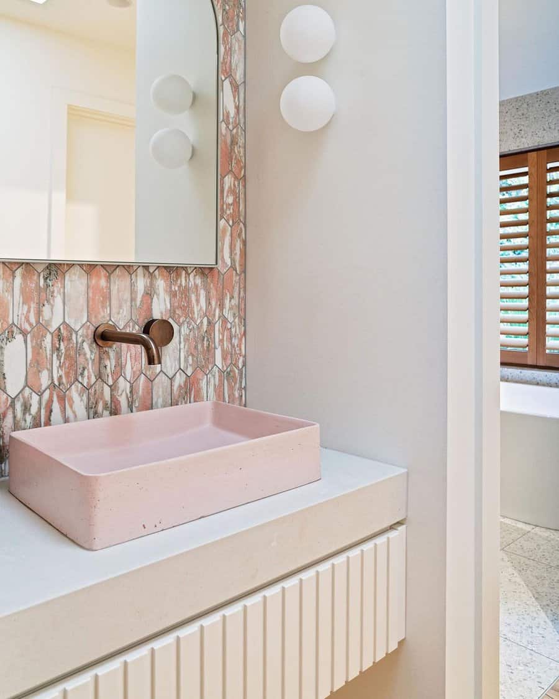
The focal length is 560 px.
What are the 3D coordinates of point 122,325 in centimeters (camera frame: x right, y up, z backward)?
(-38, 6, -137)

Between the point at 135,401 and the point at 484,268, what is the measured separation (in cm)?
89

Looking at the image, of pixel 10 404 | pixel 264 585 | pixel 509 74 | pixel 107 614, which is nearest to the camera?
pixel 107 614

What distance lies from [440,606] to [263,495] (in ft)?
1.60

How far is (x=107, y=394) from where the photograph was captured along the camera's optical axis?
1.36 metres

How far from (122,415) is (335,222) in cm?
70

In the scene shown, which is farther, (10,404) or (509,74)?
(509,74)

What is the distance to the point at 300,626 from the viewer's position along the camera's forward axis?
3.43 feet

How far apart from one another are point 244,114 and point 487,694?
1.61 metres

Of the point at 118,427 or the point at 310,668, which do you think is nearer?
the point at 310,668

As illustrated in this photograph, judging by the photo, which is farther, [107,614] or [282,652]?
[282,652]

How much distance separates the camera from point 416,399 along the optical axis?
4.08ft

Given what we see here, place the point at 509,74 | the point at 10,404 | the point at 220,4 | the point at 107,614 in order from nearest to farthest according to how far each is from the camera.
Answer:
the point at 107,614 → the point at 10,404 → the point at 220,4 → the point at 509,74

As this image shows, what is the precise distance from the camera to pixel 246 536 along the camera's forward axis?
947mm

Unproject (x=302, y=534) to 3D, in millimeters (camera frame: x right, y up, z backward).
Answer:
(43, -344, -1043)

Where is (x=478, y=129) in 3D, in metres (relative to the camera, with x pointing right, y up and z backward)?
(0.42, 0.47, -1.19)

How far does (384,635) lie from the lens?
4.01ft

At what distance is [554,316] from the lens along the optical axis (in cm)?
373

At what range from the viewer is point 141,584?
0.81m

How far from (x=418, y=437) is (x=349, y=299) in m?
0.37

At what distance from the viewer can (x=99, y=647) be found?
2.53 ft

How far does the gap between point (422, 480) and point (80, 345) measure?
2.75 ft

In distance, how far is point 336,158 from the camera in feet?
4.54
